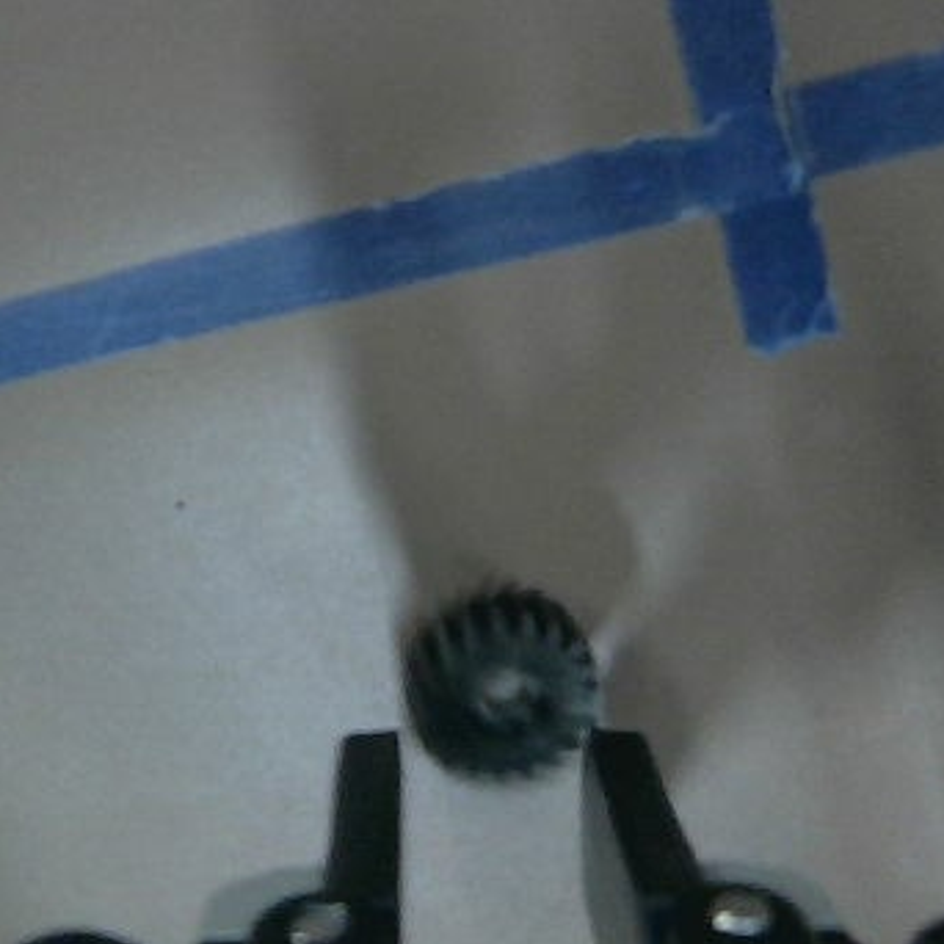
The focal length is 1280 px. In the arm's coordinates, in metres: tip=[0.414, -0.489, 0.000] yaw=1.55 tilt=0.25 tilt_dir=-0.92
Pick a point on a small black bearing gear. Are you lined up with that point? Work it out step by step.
Small black bearing gear: pixel (498, 688)
Spot straight below the gripper: (500, 807)
Error right in the image: about 0.000 m
Error up in the image: about 0.019 m
Image right, in the arm's axes = (cos(yaw), sin(yaw)) = (cos(1.55), sin(1.55)) = (0.021, 1.000)
Image up, in the arm's axes = (-sin(yaw), cos(yaw)) = (-1.000, 0.021)
Move = error right * image right + error up * image up = 0.000 * (0.021, 1.000) + 0.019 * (-1.000, 0.021) = (-0.019, 0.000) m
Goal = tip + move = (0.414, -0.489) + (-0.019, 0.000) = (0.395, -0.489) m
Length of the move = sqrt((-0.019)^2 + 0.000^2) = 0.019 m
Lined up (within 0.02 m)? 0.019 < 0.02, so yes
